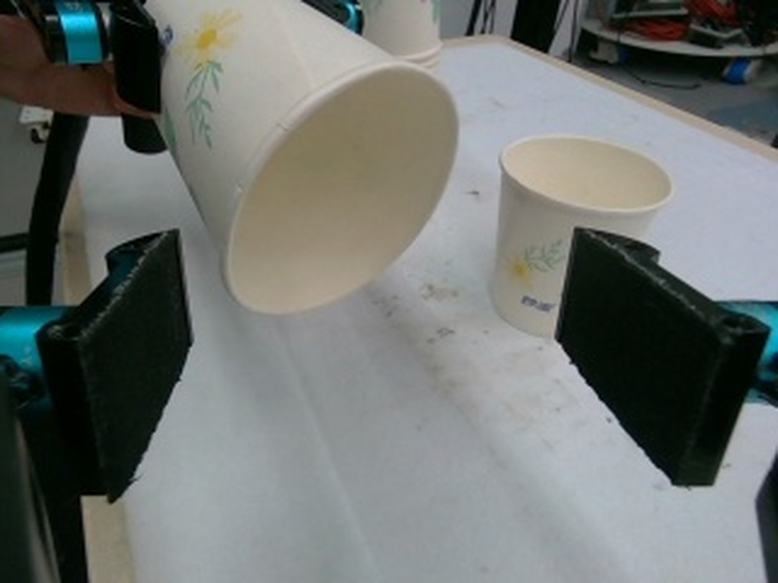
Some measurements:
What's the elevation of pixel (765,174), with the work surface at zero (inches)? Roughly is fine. 0
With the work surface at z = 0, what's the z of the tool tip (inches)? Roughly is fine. 4
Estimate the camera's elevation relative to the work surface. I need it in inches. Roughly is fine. 8
